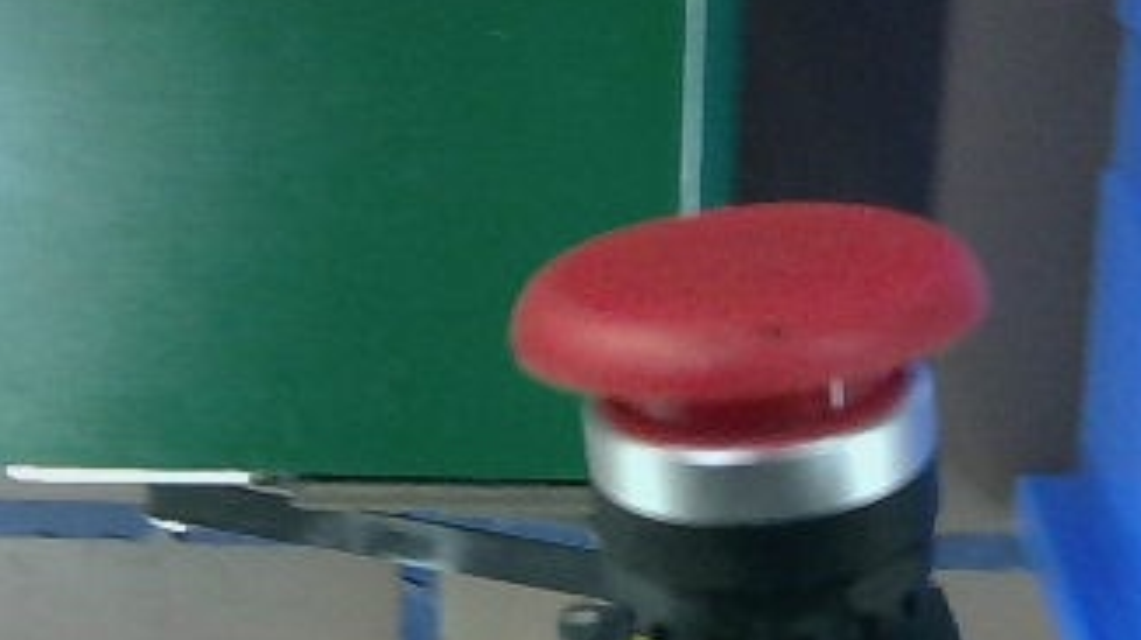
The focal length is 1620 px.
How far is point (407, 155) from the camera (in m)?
0.276
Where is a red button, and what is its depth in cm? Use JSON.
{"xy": [757, 326], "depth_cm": 13.1}
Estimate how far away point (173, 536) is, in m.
0.379
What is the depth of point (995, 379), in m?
0.359
